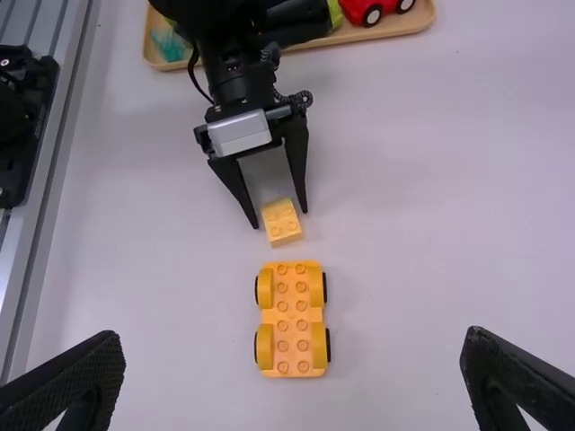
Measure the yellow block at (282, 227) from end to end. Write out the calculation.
Physical size ~ 4.1 cm
Edge pixels: (274, 202), (287, 242)
Size in the image = sqrt((287 - 274)**2 + (242 - 202)**2) = 42 px
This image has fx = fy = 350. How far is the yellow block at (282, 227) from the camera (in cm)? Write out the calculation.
Distance = focal length * physical size / size in the image = 350 * 4.1 / 42 = 34.2 cm
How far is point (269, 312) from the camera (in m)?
0.294
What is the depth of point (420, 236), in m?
0.329
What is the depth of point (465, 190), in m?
0.343
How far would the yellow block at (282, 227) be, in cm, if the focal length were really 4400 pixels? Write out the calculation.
Distance = focal length * physical size / size in the image = 4400 * 4.1 / 42 = 429.5 cm
